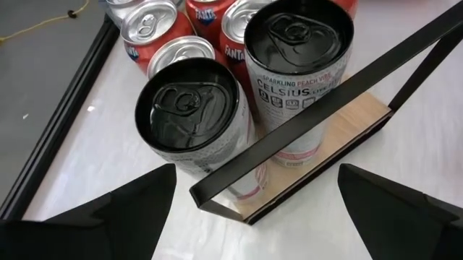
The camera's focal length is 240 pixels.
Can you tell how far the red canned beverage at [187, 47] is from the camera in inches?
7.0 inches
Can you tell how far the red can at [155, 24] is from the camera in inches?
7.9 inches
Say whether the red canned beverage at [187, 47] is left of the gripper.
yes
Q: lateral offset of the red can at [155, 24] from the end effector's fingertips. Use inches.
3.1 inches to the left
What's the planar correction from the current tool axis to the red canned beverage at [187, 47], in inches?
1.8 inches to the left / 2.2 inches up
